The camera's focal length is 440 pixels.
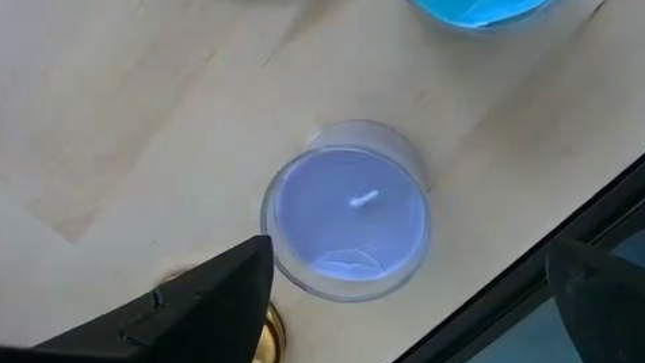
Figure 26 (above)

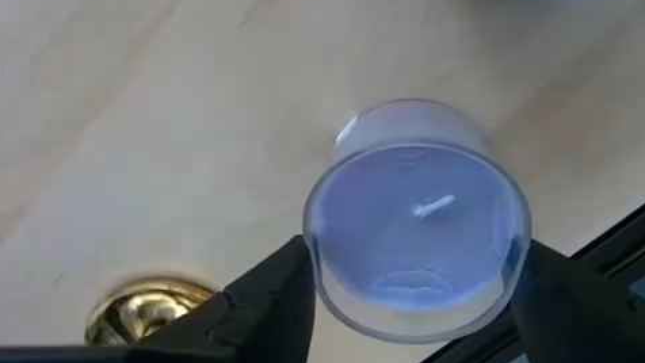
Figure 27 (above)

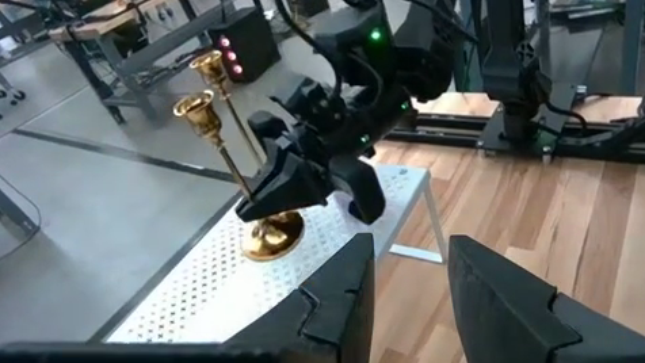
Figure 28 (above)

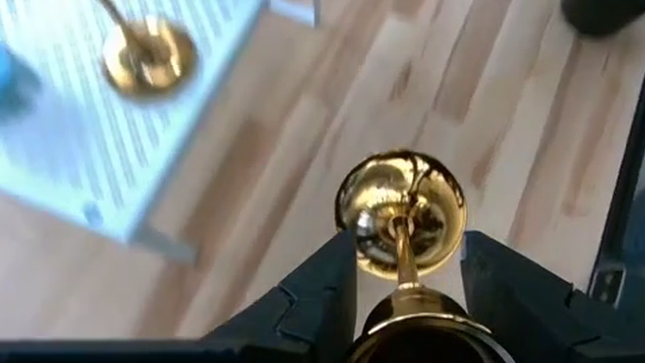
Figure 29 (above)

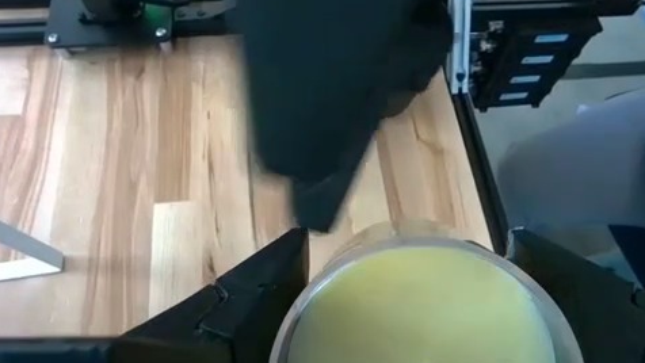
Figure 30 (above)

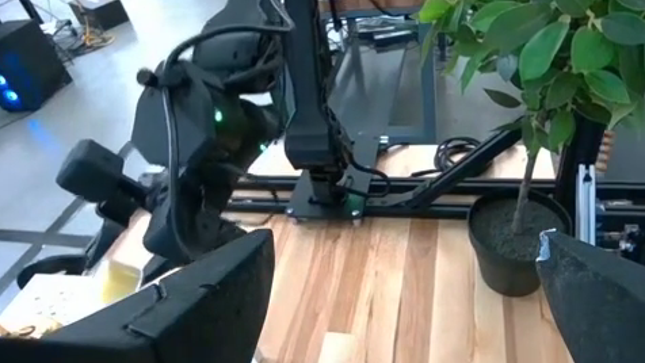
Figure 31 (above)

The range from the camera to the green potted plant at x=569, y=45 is 30.0 cm.
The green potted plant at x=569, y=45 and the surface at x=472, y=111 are 183.3 cm apart.
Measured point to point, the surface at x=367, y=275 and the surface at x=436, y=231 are 12.9 cm apart.
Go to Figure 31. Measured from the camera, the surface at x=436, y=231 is 65.9 cm away.
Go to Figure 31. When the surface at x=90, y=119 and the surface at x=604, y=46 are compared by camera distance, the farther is the surface at x=90, y=119.
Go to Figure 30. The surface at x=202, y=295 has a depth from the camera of 7.5 cm.
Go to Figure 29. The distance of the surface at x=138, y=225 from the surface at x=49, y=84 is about 12.7 cm.
